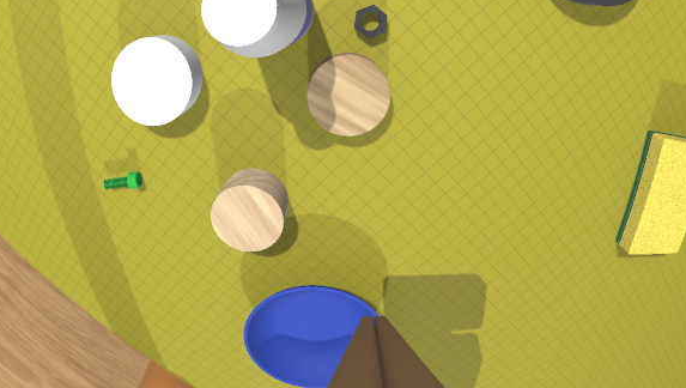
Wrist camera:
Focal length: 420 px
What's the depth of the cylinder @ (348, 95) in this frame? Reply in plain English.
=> Depth: 25.8 centimeters.
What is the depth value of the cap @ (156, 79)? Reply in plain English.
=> Estimated at 24.7 centimeters.
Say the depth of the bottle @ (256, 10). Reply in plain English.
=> Roughly 14.8 centimeters from the viewpoint.
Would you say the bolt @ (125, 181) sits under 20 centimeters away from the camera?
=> no
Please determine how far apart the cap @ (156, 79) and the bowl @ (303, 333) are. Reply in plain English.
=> Estimated: 24.1 centimeters.
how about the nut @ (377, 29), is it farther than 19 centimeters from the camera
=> yes
